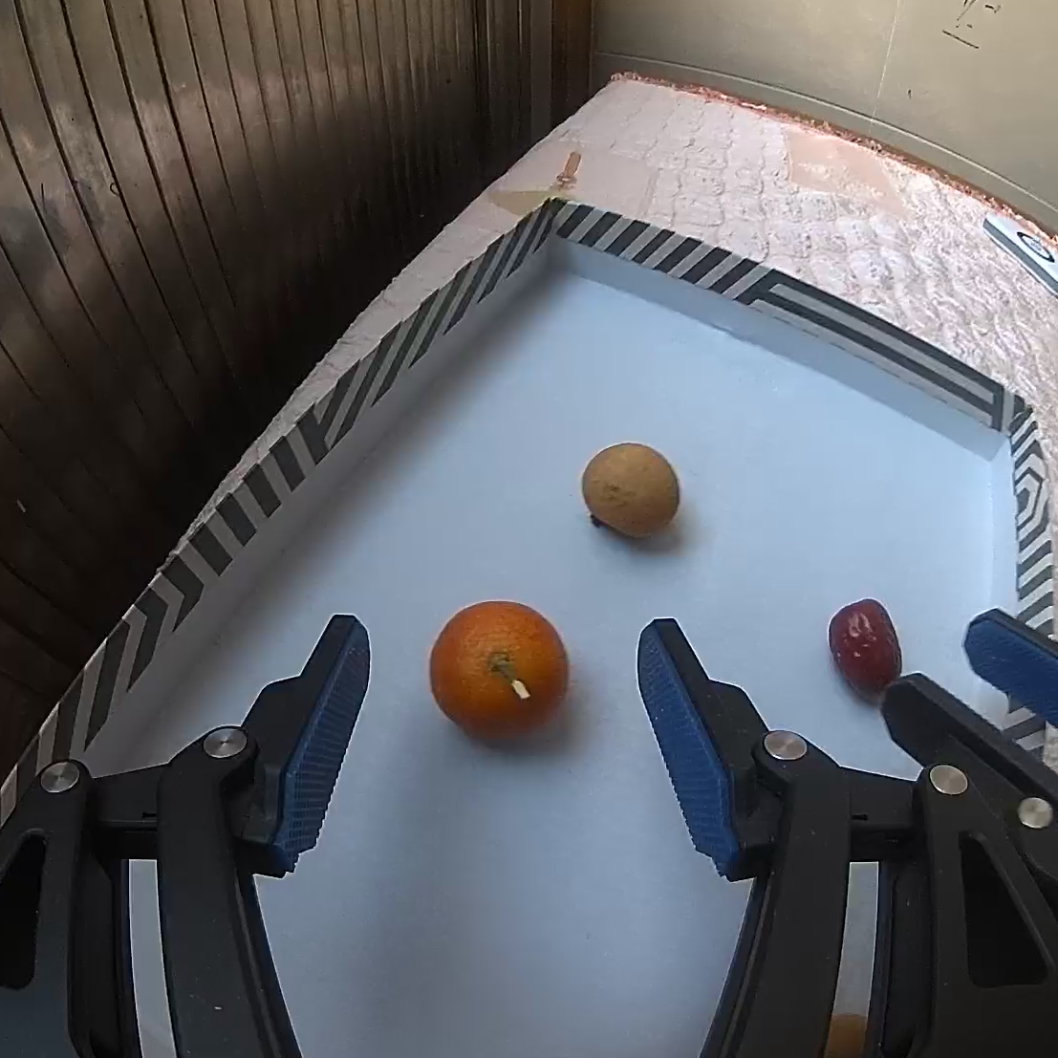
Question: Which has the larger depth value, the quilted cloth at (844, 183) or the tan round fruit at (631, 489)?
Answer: the quilted cloth

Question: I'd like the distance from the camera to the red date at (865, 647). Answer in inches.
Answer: 5 inches

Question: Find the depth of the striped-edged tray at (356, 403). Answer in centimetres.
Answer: 17 centimetres

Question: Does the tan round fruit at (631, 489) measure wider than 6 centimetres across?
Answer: no

